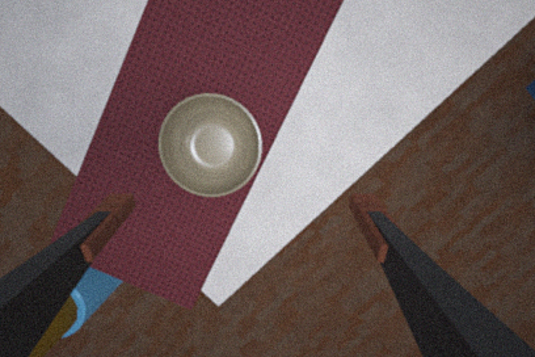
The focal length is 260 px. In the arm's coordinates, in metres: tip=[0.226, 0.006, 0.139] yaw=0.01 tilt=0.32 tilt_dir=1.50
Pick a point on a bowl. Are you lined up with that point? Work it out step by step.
Bowl: pixel (210, 145)
Where the gripper would land: (252, 158)
Error right in the picture ≈ -0.056 m
Error up in the picture ≈ 0.018 m
Picture right, in the arm's axes = (cos(yaw), sin(yaw)) = (cos(0.01), sin(0.01)) = (1.000, 0.010)
Picture up, in the arm's axes = (-sin(yaw), cos(yaw)) = (-0.010, 1.000)
Move = error right · picture right + error up · picture up = -0.056 · (1.000, 0.010) + 0.018 · (-0.010, 1.000) = (-0.056, 0.017) m
Target = tip + move = (0.226, 0.006) + (-0.056, 0.017) = (0.170, 0.023) m
Distance to move = √((-0.056)² + 0.017²) = 0.059 m
Lined up (within 0.02 m)? 0.059 ≥ 0.02, so no
